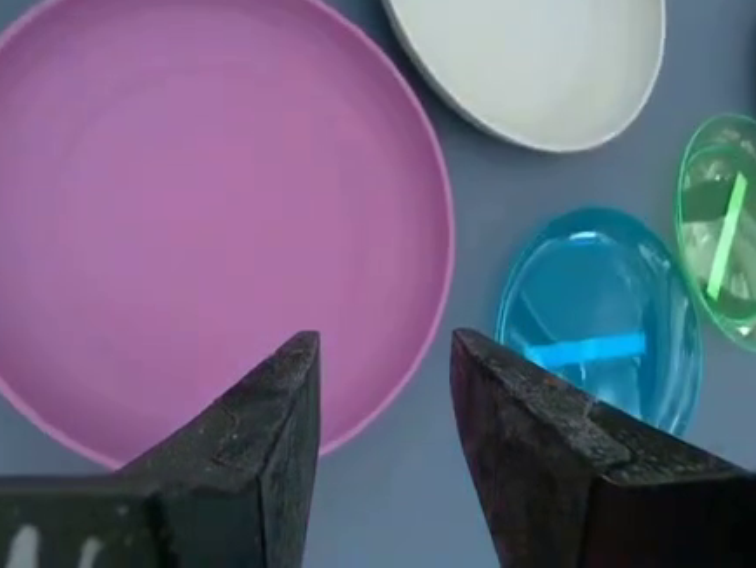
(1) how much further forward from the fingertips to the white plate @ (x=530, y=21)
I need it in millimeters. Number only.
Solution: 228
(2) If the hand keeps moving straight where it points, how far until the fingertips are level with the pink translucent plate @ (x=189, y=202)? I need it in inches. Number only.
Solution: 4.5
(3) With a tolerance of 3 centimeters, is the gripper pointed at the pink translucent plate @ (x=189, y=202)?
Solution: No.
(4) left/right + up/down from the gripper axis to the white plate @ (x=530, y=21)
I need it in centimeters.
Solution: 8.9 to the right / 7.3 up
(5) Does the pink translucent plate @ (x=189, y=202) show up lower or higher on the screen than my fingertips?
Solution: Higher.
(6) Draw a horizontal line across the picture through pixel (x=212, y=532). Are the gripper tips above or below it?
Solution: Above.
